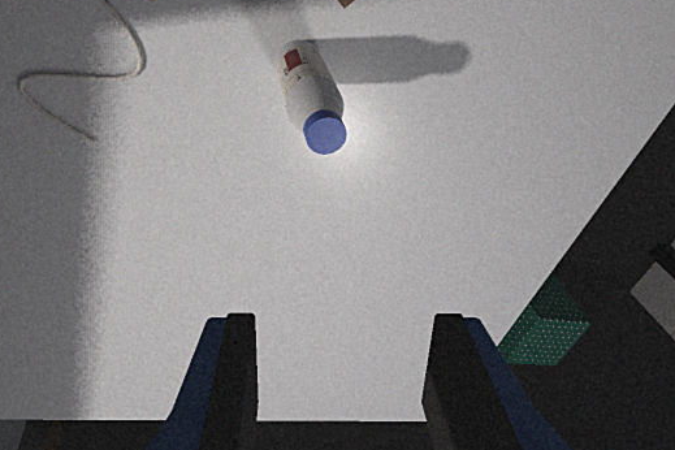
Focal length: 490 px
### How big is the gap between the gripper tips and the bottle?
27.9 cm.

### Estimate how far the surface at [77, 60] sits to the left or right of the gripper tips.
20.8 cm to the left.

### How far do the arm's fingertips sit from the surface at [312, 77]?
30.2 cm.

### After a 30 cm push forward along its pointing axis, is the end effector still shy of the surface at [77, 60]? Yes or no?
Yes.

